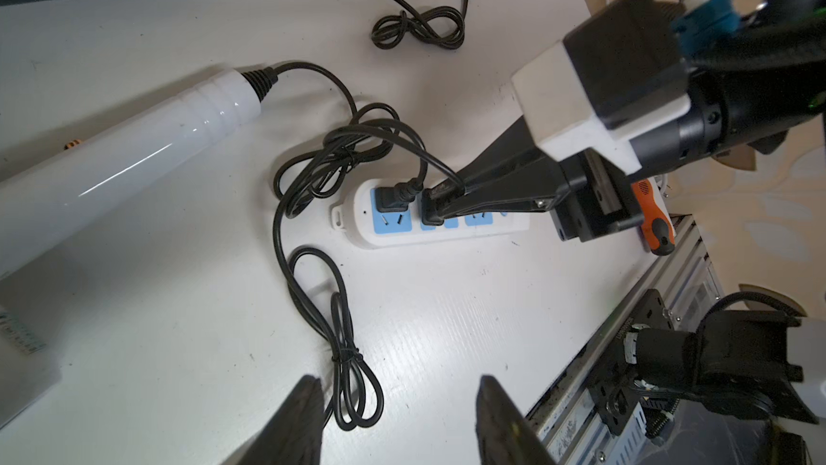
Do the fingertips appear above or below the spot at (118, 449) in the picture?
above

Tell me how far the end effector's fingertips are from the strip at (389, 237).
0.153 m

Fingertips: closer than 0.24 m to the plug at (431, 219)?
yes

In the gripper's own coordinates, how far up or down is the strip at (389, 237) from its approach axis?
down: 0.040 m

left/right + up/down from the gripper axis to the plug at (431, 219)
right: 0.024 m, then down: 0.028 m

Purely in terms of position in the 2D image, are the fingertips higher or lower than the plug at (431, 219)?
lower

